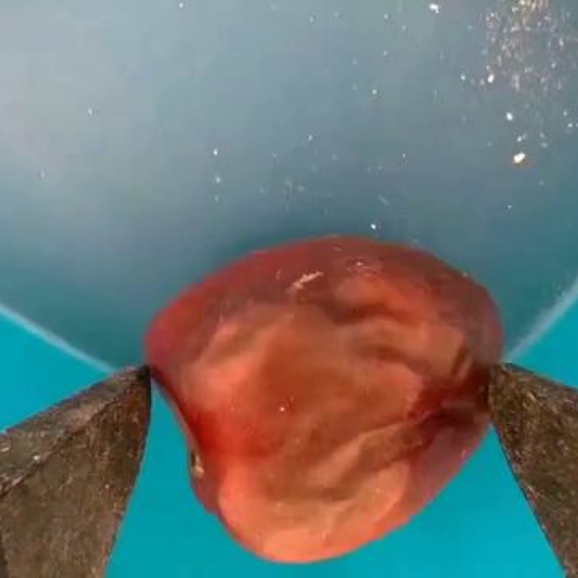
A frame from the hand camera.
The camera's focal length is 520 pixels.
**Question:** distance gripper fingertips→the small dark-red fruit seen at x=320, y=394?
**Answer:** Roughly 1.8 cm.

